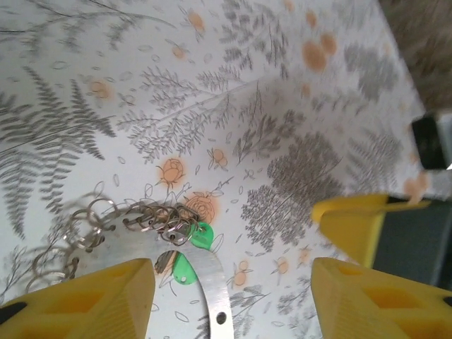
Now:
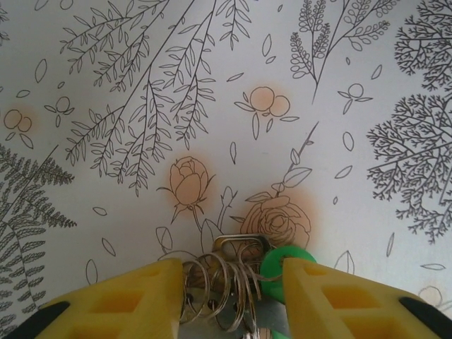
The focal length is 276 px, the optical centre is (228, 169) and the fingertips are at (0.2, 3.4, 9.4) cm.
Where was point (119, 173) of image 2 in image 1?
[141, 148]
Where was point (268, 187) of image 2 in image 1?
[204, 191]
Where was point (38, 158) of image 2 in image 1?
[100, 114]
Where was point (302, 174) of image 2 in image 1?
[219, 193]
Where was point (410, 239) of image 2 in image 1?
[246, 239]
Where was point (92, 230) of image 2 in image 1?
[112, 167]
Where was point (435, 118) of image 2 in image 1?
[270, 197]
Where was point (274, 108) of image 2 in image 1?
[220, 161]
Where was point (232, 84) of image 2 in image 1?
[209, 142]
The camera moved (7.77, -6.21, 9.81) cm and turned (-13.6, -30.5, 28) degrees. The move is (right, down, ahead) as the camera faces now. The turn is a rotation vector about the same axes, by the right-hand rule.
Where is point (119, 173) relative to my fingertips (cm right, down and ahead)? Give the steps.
Match in image 1: (141, 148)
Lens distortion: small
Without the rotation = (141, 148) rotated by (13.6, 30.5, -28) degrees = (270, 91)
Parallax in x = 270 − 119 = 151 px
Pixels from centre = 270 − 228 = 42 px
Depth = (focal length × move right − pixels from centre × move ahead) ÷ parallax = (276 × 7.77 − 42 × 9.81) ÷ 151 = (2144.52 − 412.02) ÷ 151 = 1732.5 ÷ 151 = 11.5 cm
Right of the camera = (x − centre x) × depth ÷ focal length = (119 − 228) × 11.5 ÷ 276 = -4.5 cm
Down from the camera = (y − centre y) × depth ÷ focal length = (173 − 169) × 11.5 ÷ 276 = 0.2 cm
Offset = (right, down, depth) − fingertips = (-4.5, 0.2, 11.5) − (0.2, 3.4, 9.4) = (-4.7, -3.2, 2.1) cm
Between the fingers? no
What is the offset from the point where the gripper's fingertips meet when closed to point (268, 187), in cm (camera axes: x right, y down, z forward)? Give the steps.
Match in image 1: (204, 191)
Lens distortion: small
Without the rotation = (204, 191) rotated by (13.6, 30.5, -28) degrees = (352, 96)
Parallax in y = 96 − 187 = -91 px
Pixels from centre = 96 − 169 = -73 px
Depth = (focal length × move down − pixels from centre × move ahead) ÷ parallax = (276 × (-6.21) − (-73) × 9.81) ÷ (-91) = (-1713.96 − (-716.13)) ÷ (-91) = -997.83 ÷ (-91) = 11.0 cm
Right of the camera = (x − centre x) × depth ÷ focal length = (268 − 228) × 11.0 ÷ 276 = 1.6 cm
Down from the camera = (y − centre y) × depth ÷ focal length = (187 − 169) × 11.0 ÷ 276 = 0.7 cm
Offset = (right, down, depth) − fingertips = (1.6, 0.7, 11.0) − (0.2, 3.4, 9.4) = (1.4, -2.7, 1.6) cm
Between the fingers? no
